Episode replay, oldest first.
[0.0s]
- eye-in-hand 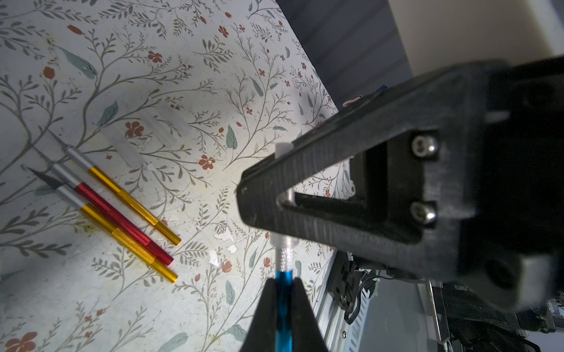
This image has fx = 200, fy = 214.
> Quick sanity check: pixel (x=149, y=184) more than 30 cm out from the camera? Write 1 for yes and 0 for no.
0
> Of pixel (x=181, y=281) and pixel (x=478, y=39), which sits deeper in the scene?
pixel (x=181, y=281)
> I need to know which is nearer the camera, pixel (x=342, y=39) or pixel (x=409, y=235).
pixel (x=409, y=235)
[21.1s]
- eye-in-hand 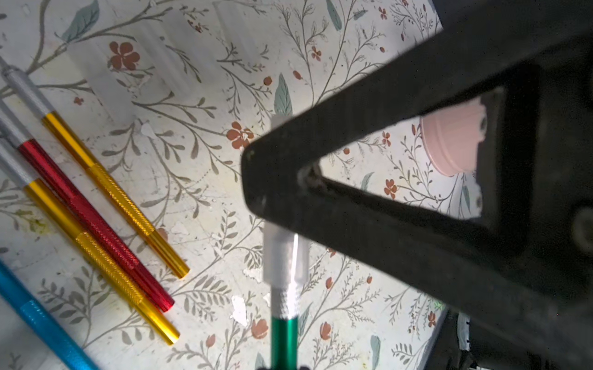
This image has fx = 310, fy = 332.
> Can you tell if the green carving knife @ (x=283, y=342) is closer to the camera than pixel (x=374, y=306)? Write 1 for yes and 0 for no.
1
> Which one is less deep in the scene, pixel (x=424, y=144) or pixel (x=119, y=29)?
pixel (x=119, y=29)
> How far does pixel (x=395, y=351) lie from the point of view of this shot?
26 cm
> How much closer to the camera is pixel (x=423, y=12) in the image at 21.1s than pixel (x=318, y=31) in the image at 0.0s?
7 cm
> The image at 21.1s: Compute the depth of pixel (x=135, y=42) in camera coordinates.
17 cm
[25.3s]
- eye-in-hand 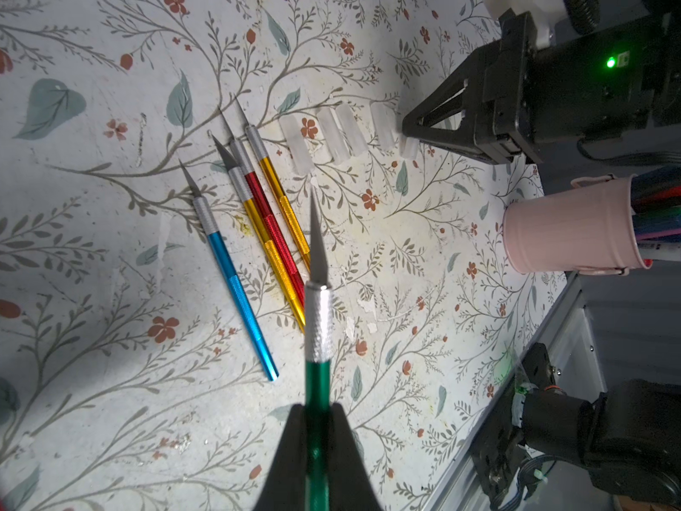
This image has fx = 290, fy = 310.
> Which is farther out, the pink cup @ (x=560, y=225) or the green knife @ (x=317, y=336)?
the pink cup
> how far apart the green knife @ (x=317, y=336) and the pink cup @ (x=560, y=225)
37 cm
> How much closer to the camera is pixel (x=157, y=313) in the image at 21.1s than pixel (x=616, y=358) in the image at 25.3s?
41 cm
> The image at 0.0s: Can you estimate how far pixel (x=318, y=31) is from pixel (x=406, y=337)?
70 cm
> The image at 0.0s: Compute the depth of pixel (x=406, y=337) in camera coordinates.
45 cm
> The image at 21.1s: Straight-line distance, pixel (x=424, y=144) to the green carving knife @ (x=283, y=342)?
32 cm
